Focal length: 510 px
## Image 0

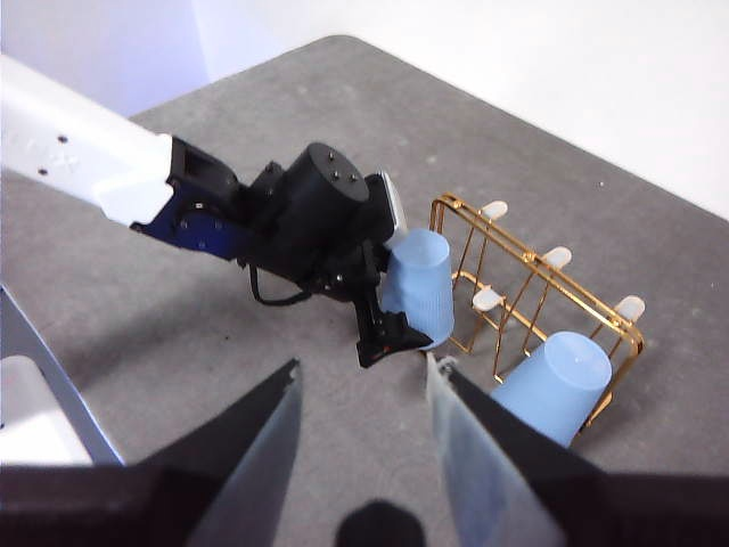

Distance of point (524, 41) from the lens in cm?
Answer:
81.2 centimeters.
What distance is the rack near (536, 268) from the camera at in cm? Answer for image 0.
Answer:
44.8 centimeters.
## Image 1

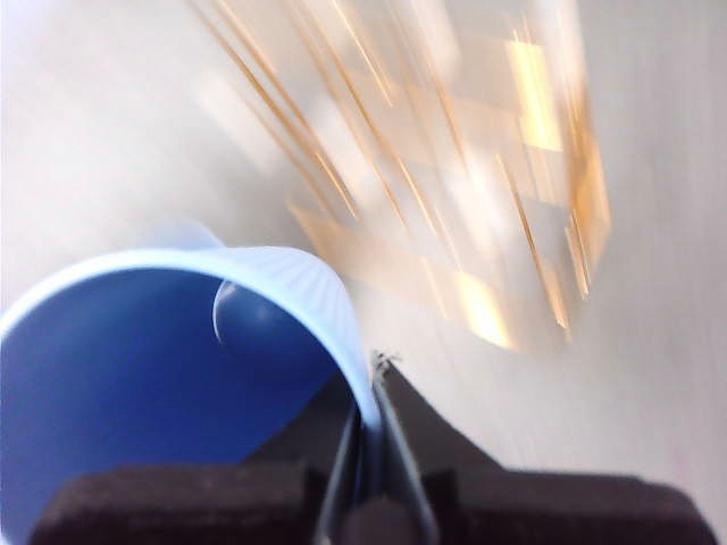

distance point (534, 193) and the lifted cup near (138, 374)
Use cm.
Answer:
33.3 centimeters.
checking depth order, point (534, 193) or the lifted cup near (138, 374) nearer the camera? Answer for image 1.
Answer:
The lifted cup near (138, 374).
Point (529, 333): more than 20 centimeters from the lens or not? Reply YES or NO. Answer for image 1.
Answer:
YES.
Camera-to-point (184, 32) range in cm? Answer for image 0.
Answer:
136.7 centimeters.
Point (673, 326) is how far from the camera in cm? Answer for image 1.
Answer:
35.0 centimeters.
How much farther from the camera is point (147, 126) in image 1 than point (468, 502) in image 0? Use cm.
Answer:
48.0 centimeters.
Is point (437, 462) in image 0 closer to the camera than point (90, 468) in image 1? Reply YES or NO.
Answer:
NO.
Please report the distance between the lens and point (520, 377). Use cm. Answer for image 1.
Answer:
37.0 centimeters.
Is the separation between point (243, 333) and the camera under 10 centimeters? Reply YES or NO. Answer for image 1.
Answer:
NO.
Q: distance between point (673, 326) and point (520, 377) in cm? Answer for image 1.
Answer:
10.7 centimeters.
